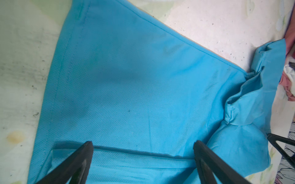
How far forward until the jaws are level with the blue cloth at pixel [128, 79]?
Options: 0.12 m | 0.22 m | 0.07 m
0.07 m
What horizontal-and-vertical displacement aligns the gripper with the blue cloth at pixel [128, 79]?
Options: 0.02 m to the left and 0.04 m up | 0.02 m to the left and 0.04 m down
0.02 m to the left and 0.04 m up
